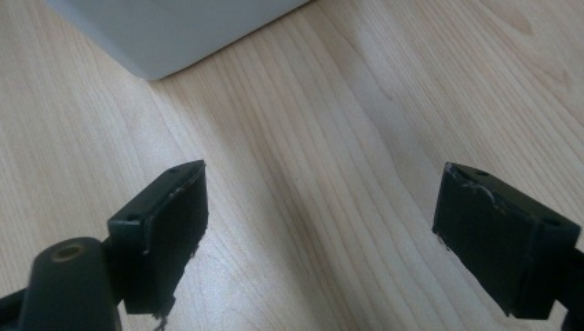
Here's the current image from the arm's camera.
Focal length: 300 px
Report the depth value at point (273, 182).
I'd say 16.1 cm.
Where along the depth axis is point (471, 39), counting from the camera?
It's 17.5 cm away.
Order point (517, 58) and point (131, 66) by distance to the camera: which is closest?
Point (131, 66), I think.
Depth of point (445, 149) from the viewer?
About 16.3 cm.
What's the depth to point (565, 75)?
Roughly 17.1 cm from the viewpoint.
